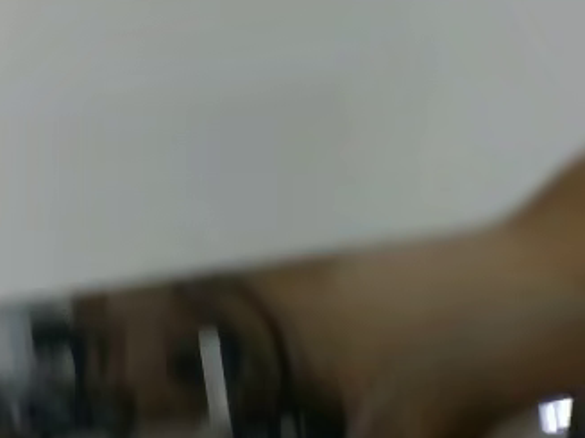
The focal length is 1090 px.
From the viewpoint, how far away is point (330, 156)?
424 mm

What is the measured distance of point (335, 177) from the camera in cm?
42.4

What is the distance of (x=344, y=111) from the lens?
1.390 feet

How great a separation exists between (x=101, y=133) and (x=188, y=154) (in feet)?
0.113

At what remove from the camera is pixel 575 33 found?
16.62 inches

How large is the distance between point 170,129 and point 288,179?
0.049m

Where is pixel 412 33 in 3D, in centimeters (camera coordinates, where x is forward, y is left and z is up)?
(42.3, -4.6, 7.2)

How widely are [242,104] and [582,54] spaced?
134mm

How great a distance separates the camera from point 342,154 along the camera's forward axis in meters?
0.424

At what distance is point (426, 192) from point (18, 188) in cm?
15.7

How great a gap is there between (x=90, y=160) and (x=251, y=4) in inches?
3.39

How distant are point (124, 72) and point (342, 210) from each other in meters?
0.099

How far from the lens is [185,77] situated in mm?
425

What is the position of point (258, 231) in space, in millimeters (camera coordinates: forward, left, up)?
(424, 13, -5)

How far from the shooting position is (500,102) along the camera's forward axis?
42.3 cm

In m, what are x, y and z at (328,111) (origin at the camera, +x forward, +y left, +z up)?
(0.424, -0.014, 0.042)

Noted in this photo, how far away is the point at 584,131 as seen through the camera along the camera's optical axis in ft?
1.386

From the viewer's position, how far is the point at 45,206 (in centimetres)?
42.6
